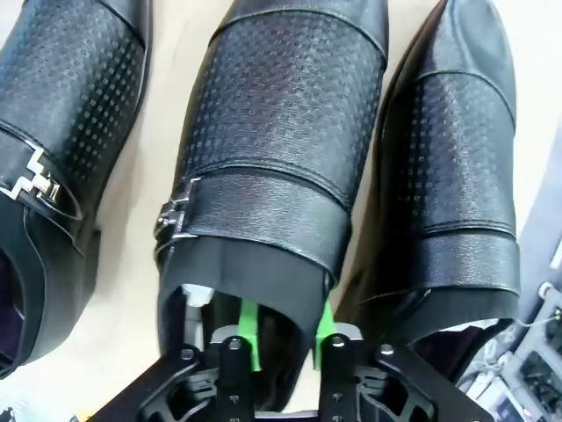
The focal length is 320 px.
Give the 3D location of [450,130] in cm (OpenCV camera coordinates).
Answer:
(7.8, -4.1, 12.9)

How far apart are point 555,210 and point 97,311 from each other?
191.4 centimetres

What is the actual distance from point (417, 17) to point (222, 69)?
12.5 centimetres

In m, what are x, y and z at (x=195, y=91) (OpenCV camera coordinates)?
(-0.037, -0.054, 0.126)

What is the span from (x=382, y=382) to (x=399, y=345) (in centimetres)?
1.5

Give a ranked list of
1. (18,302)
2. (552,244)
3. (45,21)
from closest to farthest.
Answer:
(45,21) → (18,302) → (552,244)

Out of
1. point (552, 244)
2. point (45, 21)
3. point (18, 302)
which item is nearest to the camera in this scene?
point (45, 21)

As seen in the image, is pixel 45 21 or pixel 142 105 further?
pixel 142 105

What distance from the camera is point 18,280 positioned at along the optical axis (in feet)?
0.359

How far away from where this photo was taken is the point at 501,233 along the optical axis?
0.371ft

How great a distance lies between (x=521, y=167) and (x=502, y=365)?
203.9 centimetres

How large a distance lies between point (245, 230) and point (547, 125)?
0.242 m

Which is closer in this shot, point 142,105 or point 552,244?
point 142,105

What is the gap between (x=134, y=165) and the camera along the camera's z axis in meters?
0.175

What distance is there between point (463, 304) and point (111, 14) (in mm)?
203

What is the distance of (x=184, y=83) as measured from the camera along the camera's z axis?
0.161 m

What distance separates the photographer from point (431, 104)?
134 millimetres

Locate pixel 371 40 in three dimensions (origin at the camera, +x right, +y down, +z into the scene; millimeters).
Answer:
(40, -79, 122)

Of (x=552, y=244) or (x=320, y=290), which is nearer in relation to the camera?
(x=320, y=290)

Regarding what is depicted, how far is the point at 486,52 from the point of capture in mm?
130

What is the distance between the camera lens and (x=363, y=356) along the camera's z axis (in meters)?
0.095

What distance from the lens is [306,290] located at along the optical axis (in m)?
0.101

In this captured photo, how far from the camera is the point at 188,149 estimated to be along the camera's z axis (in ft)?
0.382
